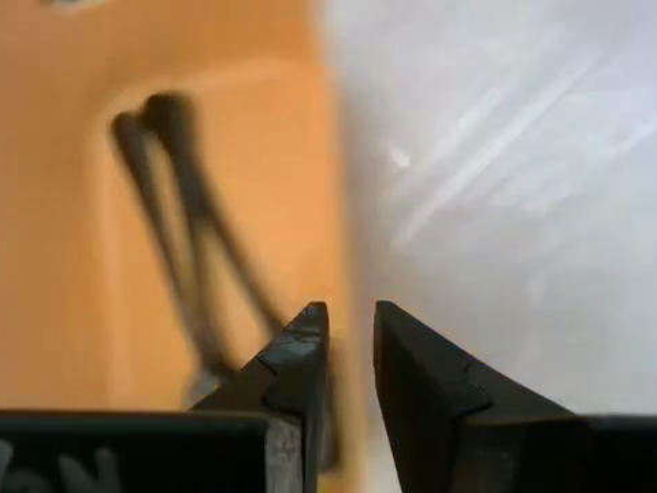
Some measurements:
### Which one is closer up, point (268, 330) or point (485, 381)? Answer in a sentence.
The closer one is point (485, 381).

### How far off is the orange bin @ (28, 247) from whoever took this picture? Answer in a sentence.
That's 174 millimetres.

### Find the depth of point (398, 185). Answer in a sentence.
That's 175 millimetres.

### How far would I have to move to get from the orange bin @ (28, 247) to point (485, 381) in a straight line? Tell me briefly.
Estimated: 182 millimetres.

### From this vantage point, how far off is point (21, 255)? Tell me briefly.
About 171 millimetres from the camera.

